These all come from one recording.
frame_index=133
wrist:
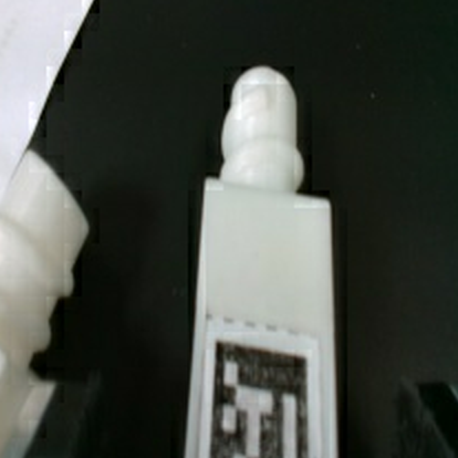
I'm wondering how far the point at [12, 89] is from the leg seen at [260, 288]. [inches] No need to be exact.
4 in.
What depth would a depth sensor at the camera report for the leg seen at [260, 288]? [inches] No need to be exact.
3 in.
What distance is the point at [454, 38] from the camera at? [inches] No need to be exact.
6 in.
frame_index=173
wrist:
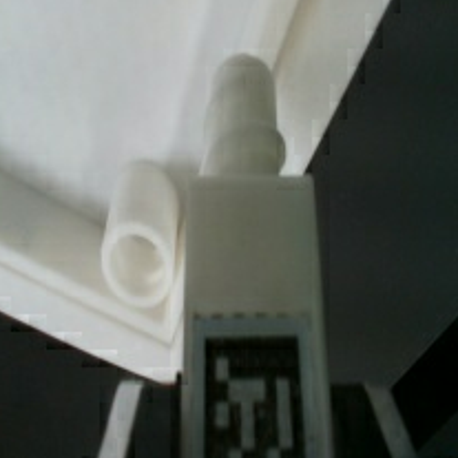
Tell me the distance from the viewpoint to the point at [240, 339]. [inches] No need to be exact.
3 in.
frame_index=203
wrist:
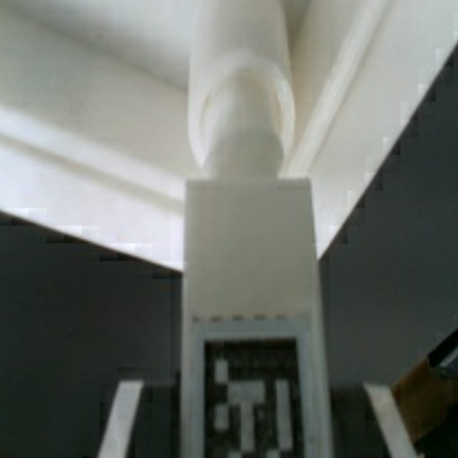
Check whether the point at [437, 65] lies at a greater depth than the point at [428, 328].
No.
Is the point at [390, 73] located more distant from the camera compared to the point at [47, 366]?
No.
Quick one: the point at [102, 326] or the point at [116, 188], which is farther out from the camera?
The point at [102, 326].
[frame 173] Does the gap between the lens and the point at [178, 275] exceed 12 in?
No.
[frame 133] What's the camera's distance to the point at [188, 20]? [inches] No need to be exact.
5 in.
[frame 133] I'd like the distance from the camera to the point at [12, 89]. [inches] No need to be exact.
5 in.
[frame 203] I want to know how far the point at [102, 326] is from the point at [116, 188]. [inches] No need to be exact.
5 in.
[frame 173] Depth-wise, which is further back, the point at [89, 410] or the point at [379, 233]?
The point at [89, 410].
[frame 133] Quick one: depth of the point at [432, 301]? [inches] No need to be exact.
4 in.
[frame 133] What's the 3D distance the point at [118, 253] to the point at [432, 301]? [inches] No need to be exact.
4 in.
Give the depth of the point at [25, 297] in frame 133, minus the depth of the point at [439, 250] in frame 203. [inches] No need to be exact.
-4 in.
